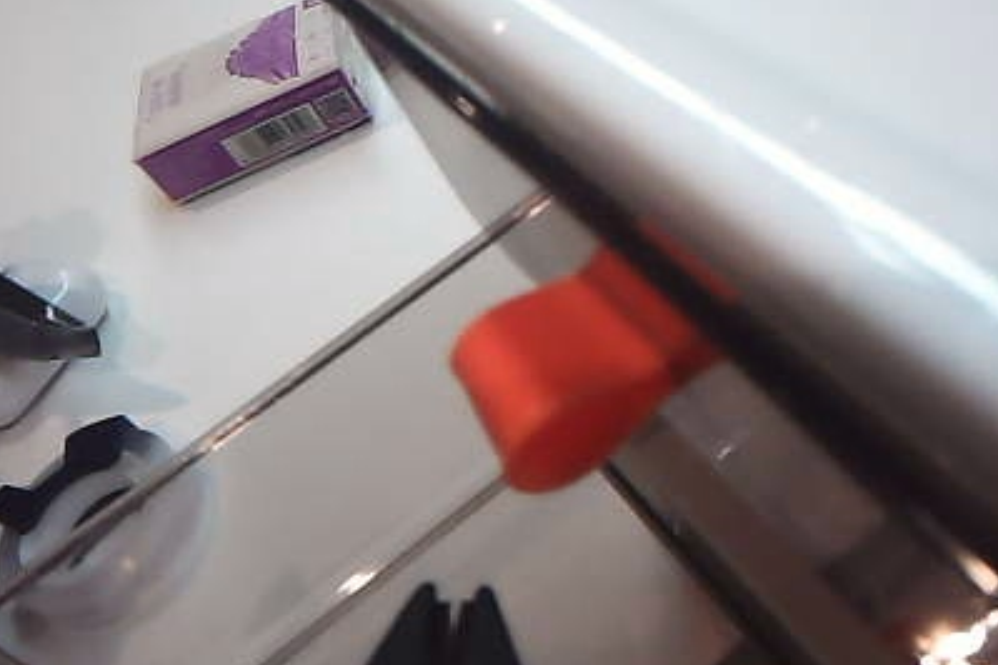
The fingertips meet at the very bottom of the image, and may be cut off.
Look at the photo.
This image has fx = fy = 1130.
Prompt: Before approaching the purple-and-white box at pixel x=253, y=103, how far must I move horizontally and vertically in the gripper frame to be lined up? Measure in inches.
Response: 3.8 inches left and 3.4 inches down

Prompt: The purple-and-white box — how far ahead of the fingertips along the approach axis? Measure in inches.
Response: approximately 10.4 inches

